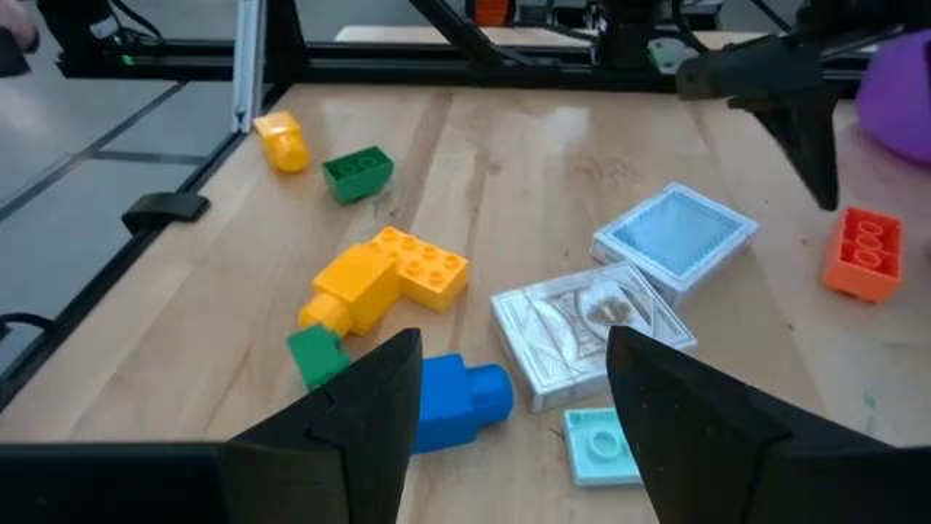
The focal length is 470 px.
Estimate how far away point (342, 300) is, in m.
0.253
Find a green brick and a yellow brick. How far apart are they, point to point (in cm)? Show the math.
Green brick: pixel (357, 173), depth ≈ 35.4 cm
Yellow brick: pixel (431, 268), depth ≈ 28.0 cm
Offset in the image plane ≈ 9.4 cm
Depth offset = 35.4 - 28.0 = 7.4 cm
Distance = √(offset in the image plane² + depth offset²) = √(9.4² + 7.4²) = 12.0 cm
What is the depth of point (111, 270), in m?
0.314
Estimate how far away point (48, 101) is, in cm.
230.2
